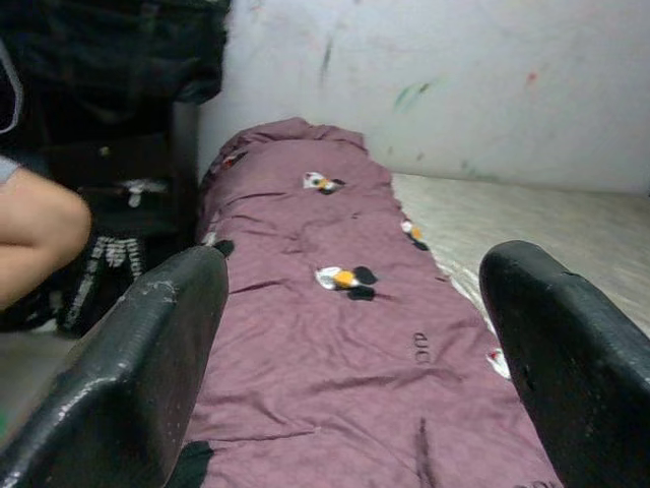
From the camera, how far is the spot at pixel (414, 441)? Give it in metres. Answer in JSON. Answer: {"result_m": 0.513}
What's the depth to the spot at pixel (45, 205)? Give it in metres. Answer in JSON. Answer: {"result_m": 0.708}
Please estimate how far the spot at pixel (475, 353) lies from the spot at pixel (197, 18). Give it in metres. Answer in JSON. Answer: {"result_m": 0.882}
